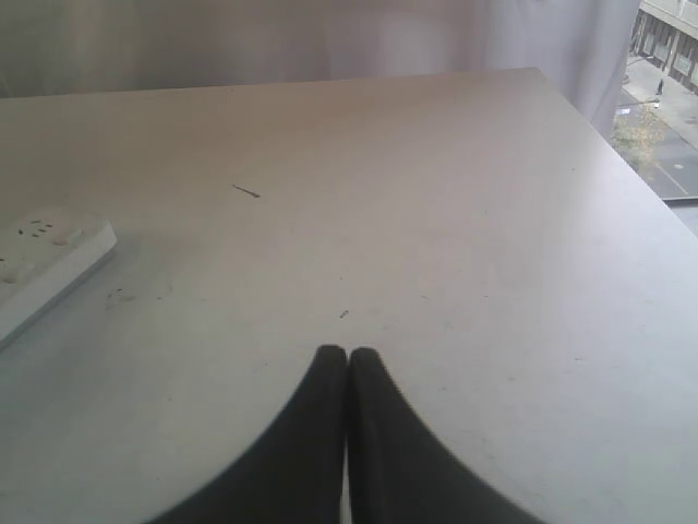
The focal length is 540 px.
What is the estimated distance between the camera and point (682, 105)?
2.27 m

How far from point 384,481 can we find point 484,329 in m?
0.27

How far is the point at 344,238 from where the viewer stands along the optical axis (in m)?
0.41

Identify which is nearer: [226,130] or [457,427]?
[457,427]

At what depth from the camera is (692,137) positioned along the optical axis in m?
2.15

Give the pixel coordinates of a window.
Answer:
[665,98]

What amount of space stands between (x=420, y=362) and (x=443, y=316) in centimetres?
4.1

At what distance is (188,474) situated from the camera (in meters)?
0.26

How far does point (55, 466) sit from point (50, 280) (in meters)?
0.14

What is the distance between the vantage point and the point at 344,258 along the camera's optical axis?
39.1 cm

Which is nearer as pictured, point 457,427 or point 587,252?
point 457,427

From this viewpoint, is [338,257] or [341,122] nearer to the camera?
[338,257]

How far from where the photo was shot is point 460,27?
684 millimetres

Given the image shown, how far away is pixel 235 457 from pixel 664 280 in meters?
0.28

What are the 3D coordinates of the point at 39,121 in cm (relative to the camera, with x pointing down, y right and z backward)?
(-13.8, -36.6, -64.4)

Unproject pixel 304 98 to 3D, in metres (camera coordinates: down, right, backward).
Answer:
(-0.167, -0.052, -0.644)

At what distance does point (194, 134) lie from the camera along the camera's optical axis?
58.3 cm

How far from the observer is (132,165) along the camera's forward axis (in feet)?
1.75
